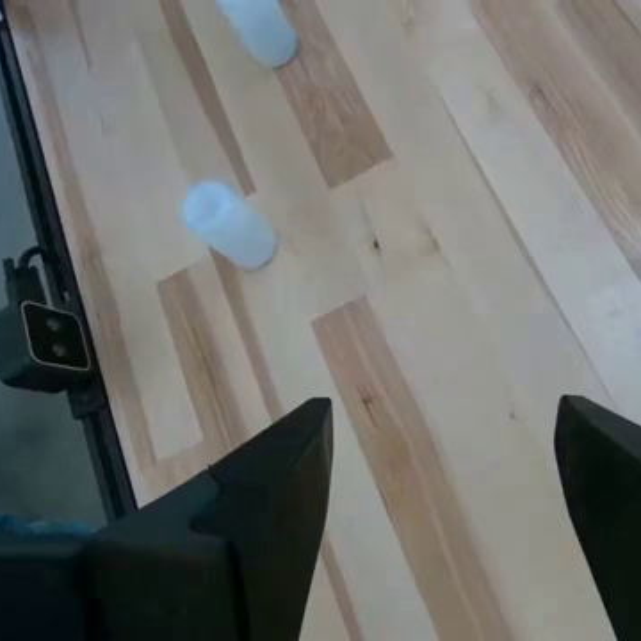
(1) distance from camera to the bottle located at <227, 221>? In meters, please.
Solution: 0.315 meters
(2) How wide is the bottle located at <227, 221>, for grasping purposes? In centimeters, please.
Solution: 3.1 centimeters
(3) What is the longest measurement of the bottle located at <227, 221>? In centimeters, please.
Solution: 6.3 centimeters
